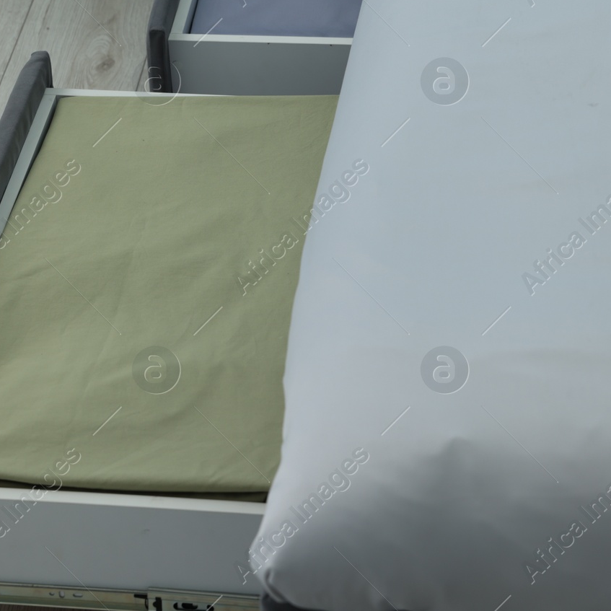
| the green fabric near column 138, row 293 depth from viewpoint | 200.8 centimetres |
